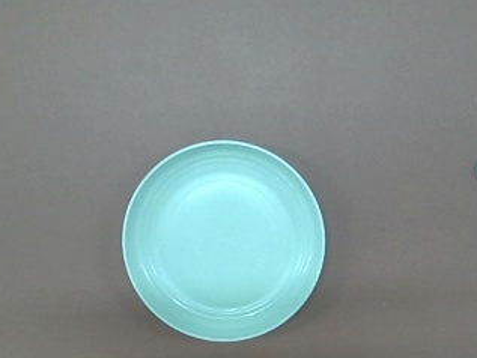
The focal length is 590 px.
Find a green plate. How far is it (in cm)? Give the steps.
Location: (221, 221)
Opposite edges: (122, 240), (324, 240)
Size in pixels = 324 - 122 = 202 px
Real size ≈ 19.6 cm
Depth = focal length × real size / size in pixels = 590 × 19.6 / 202 = 57.2 cm
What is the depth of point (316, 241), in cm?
57.1
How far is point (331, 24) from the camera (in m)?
0.56
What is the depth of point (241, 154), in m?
0.56
